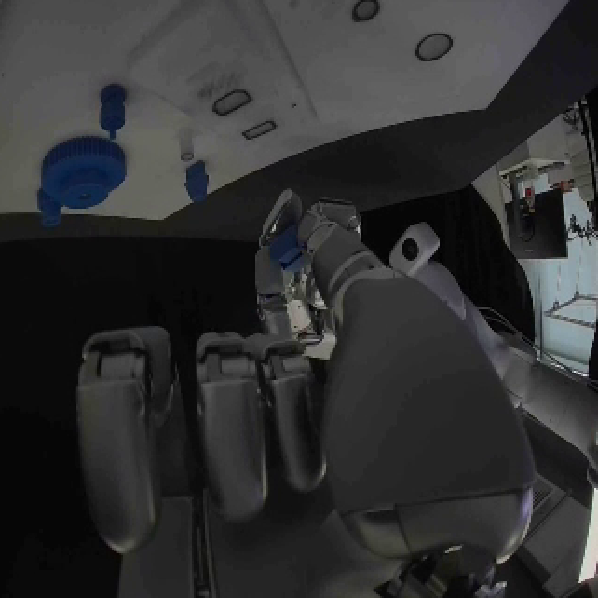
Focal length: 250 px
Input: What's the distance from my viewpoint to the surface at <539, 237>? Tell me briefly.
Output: The camera is 105.9 cm from the surface at <539, 237>.
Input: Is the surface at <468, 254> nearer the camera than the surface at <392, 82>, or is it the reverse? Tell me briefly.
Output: It looks like the surface at <392, 82> is nearer.
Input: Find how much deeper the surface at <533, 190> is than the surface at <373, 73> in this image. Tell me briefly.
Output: The surface at <533, 190> sits 88.9 cm further back.
